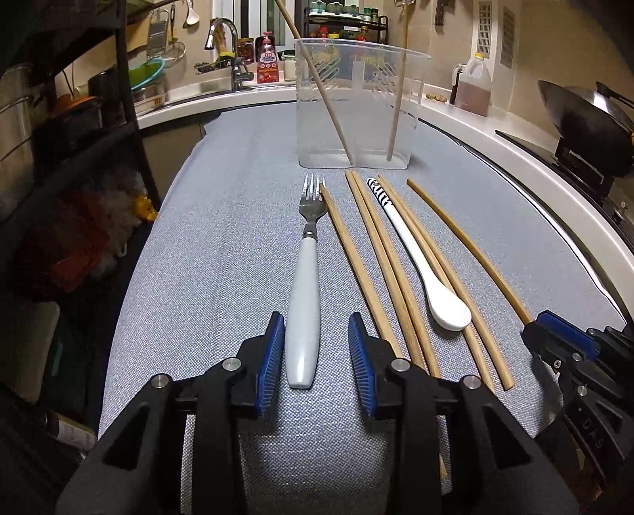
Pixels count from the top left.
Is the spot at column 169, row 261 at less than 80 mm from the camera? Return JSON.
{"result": false}
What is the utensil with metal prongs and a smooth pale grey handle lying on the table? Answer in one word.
Fork
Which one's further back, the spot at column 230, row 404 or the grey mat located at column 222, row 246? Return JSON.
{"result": "grey mat located at column 222, row 246"}
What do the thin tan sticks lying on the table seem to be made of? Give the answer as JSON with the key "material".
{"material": "wood"}
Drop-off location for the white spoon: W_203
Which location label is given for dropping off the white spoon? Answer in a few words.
Location W_203
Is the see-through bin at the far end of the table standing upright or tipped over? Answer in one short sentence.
The bin is standing upright.
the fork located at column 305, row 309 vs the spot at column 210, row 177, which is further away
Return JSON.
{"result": "spot at column 210, row 177"}
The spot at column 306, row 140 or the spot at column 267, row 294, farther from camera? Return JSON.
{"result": "spot at column 306, row 140"}
